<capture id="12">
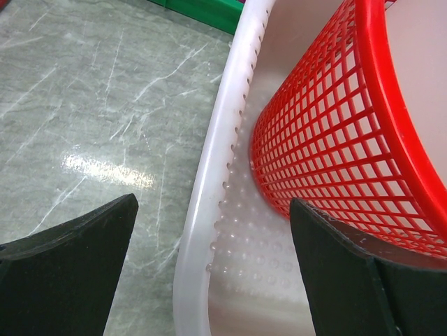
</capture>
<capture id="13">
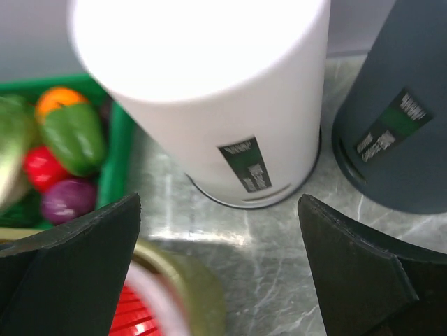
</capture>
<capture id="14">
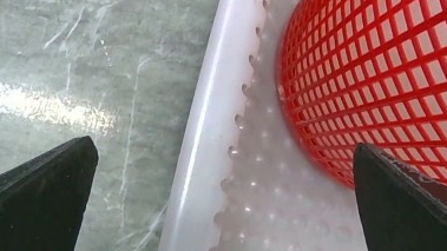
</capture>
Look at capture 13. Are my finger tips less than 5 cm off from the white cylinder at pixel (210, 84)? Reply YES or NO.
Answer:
NO
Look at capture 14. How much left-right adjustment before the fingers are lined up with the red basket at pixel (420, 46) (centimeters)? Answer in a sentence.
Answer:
The lateral offset of the red basket at pixel (420, 46) from the gripper fingertips is 7 cm right.
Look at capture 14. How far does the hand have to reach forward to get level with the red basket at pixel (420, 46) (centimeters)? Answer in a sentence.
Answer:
The gripper's remaining advance to be level with the red basket at pixel (420, 46) is 4 cm.
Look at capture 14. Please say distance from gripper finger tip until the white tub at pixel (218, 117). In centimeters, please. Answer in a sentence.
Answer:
From the end effector fingertips to the white tub at pixel (218, 117) it is 2 cm.
